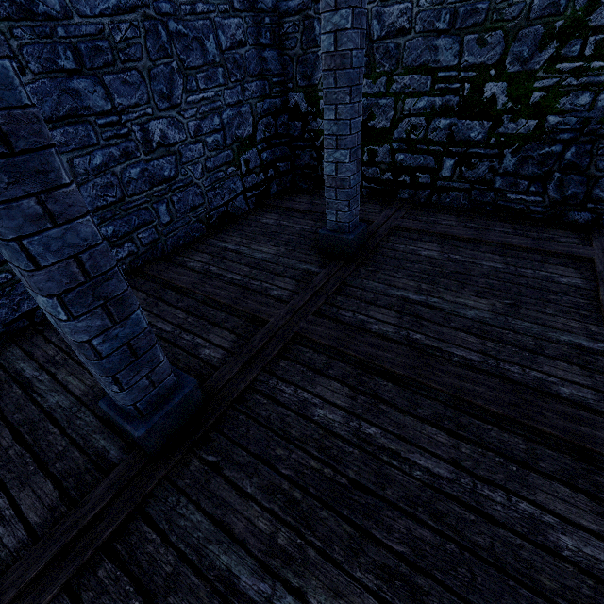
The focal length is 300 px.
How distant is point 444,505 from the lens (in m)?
1.91

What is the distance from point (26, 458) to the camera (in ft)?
7.77

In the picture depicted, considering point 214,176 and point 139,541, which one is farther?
point 214,176

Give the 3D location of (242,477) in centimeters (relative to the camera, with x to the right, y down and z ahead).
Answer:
(-43, 124, 215)

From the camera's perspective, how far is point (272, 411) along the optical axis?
2.55 metres

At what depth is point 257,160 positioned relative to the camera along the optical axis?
618cm

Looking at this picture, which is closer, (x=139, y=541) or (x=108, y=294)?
(x=108, y=294)

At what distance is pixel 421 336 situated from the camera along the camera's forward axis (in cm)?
309

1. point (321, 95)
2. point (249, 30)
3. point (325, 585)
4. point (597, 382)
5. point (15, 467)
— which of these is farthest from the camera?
point (321, 95)

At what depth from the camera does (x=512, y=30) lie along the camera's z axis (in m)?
4.08

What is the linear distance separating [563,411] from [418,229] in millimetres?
3353

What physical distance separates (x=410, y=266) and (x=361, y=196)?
290 centimetres

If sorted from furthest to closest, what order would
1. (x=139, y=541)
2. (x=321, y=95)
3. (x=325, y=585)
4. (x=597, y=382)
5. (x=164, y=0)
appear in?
(x=321, y=95)
(x=164, y=0)
(x=597, y=382)
(x=139, y=541)
(x=325, y=585)

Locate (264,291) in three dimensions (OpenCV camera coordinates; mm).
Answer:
(-485, -141, 3930)

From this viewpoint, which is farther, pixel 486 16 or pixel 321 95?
pixel 321 95

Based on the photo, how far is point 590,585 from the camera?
5.18 feet

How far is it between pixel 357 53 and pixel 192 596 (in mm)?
4598

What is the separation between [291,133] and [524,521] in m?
6.99

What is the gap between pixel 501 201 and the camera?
16.9 ft

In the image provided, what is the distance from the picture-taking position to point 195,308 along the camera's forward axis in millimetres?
3756

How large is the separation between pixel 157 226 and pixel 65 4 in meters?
2.52

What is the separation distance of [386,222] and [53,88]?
4.74 m

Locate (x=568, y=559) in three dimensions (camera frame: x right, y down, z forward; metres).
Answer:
(1.47, 1.42, 1.67)
